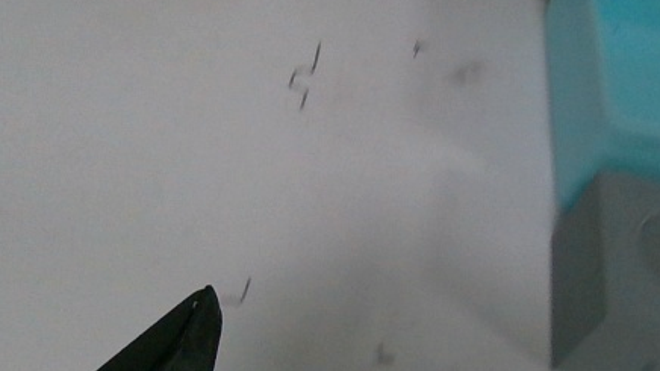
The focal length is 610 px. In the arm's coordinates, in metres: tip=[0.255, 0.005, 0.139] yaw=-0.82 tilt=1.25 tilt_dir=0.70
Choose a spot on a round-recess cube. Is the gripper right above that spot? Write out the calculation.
Round-recess cube: pixel (656, 285)
Where the gripper would land: below the image
Error right in the image ≈ 0.145 m
Error up in the image ≈ 0.103 m
Image right, in the arm's axes = (cos(yaw), sin(yaw)) = (cos(-0.82), sin(-0.82)) = (0.682, -0.731)
Image up, in the arm's axes = (-sin(yaw), cos(yaw)) = (0.731, 0.682)
Move = error right × image right + error up × image up = 0.145 × (0.682, -0.731) + 0.103 × (0.731, 0.682) = (0.174, -0.036) m
Target = tip + move = (0.255, 0.005) + (0.174, -0.036) = (0.429, -0.031) m
Length of the move = √(0.174² + (-0.036)²) = 0.178 m
Lined up (within 0.02 m)? 0.178 ≥ 0.02, so no
